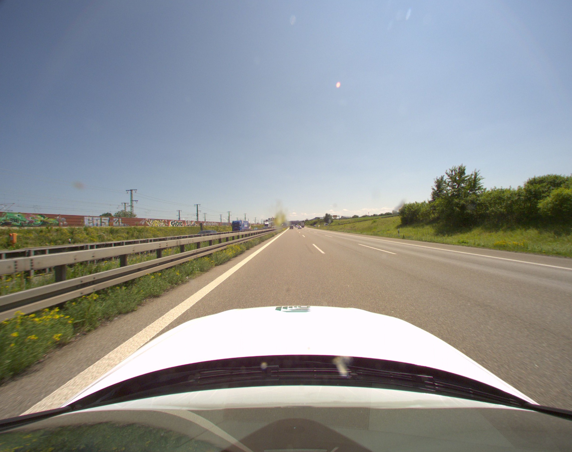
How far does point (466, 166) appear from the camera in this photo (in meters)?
27.4

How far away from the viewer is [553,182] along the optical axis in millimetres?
19005

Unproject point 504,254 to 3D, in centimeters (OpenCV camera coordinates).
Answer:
(1082, 146, 1080)

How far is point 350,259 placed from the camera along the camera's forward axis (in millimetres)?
9354

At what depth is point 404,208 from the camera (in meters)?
42.6

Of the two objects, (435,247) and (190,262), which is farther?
(435,247)

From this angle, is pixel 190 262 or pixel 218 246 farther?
pixel 218 246

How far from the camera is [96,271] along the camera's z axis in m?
4.67

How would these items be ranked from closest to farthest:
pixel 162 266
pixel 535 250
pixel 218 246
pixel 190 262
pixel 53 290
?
pixel 53 290 < pixel 162 266 < pixel 190 262 < pixel 218 246 < pixel 535 250

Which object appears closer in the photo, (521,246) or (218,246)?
(218,246)

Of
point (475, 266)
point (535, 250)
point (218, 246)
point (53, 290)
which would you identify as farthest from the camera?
point (535, 250)

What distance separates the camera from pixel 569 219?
17.5 m

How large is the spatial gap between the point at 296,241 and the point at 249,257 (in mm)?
11020

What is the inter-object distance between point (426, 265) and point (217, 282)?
23.8 feet

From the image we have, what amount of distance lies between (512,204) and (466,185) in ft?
24.9

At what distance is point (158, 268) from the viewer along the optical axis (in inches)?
218

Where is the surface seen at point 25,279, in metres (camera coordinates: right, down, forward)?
(-5.57, 1.13, 4.51)

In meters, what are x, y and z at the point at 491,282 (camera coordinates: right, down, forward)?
(5.12, 1.46, 5.44)

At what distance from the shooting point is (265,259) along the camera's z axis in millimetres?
9867

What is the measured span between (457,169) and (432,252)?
2223 cm

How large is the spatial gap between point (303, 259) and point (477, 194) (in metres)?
27.5

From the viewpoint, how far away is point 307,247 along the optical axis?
48.8 ft

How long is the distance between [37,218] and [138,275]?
43.7 m
